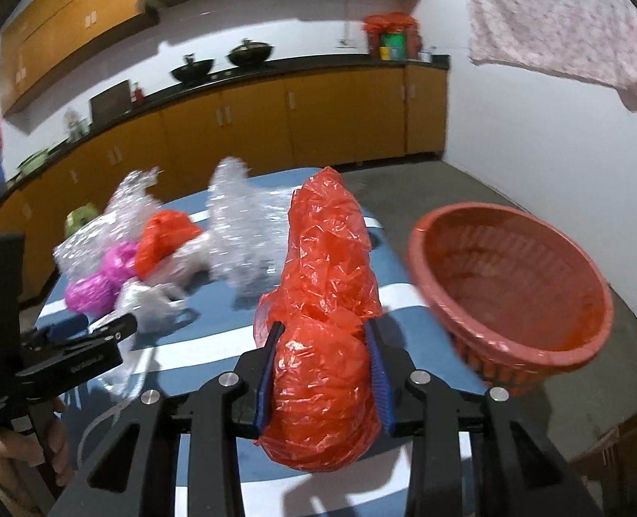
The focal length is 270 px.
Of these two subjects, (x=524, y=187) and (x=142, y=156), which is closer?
(x=524, y=187)

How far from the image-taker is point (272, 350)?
0.305ft

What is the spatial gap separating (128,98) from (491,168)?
2617 mm

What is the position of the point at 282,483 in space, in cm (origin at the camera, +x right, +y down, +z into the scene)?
(-2.2, 12.9, 11.2)

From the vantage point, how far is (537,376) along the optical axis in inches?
5.83

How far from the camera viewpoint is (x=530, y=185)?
3.568 feet

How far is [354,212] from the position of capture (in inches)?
5.54

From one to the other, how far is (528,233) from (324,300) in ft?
1.22

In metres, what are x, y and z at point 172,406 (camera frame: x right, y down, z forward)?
(-0.046, 0.046, 0.066)

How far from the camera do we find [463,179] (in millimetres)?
1543

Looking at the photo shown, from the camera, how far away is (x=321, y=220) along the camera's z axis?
0.14 metres

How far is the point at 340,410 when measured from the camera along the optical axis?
0.08 metres

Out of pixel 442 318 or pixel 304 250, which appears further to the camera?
pixel 442 318

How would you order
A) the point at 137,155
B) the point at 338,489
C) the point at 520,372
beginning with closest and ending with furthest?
1. the point at 338,489
2. the point at 520,372
3. the point at 137,155

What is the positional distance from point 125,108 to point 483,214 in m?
2.30

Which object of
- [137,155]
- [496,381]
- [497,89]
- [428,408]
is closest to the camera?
[428,408]

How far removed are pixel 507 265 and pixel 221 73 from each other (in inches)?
70.72

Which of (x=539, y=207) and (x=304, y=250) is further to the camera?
(x=539, y=207)

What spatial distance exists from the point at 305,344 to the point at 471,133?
1893 millimetres

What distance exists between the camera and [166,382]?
0.552ft

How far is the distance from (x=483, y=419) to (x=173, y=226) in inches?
11.55

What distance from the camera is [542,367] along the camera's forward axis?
0.14 m

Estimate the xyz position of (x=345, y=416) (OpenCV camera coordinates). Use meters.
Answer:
(0.009, 0.054, 0.080)
